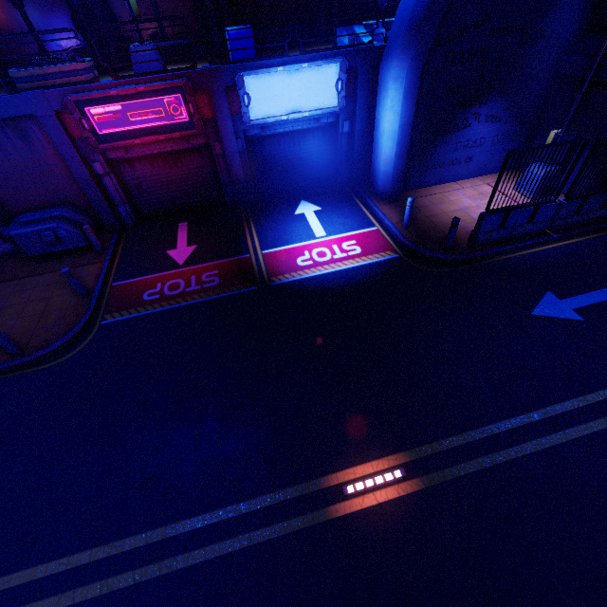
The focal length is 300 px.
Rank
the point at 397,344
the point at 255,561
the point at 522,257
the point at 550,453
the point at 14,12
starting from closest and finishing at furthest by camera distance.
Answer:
the point at 255,561 → the point at 550,453 → the point at 397,344 → the point at 522,257 → the point at 14,12

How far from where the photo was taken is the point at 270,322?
27.8 feet

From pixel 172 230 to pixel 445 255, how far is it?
1024 centimetres

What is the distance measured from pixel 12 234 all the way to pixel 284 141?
10250 millimetres

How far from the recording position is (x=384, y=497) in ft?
17.8

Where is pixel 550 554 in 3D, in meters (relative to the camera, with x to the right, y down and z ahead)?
(3.85, 3.91, 4.73)

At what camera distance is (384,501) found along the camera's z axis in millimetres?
5375

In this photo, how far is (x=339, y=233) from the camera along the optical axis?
11227 millimetres

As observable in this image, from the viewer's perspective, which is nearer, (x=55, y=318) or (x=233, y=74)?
(x=55, y=318)

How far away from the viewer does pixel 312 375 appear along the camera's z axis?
7.23 m

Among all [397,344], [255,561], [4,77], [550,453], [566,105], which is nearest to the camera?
[255,561]

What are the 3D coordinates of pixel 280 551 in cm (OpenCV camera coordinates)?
(-38, 409, 500)

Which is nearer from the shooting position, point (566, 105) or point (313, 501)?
point (313, 501)

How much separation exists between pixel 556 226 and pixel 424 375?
7448 mm

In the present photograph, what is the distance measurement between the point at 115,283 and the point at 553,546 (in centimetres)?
1247

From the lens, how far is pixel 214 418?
6.66 m

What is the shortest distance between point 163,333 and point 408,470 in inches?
272

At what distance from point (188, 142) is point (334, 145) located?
5.96m

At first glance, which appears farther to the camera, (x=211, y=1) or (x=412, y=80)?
(x=211, y=1)

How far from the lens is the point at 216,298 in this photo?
9320 mm

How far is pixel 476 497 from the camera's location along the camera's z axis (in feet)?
17.4

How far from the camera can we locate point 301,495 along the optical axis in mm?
5535

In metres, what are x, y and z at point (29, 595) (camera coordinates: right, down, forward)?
(-4.38, 4.67, 4.86)
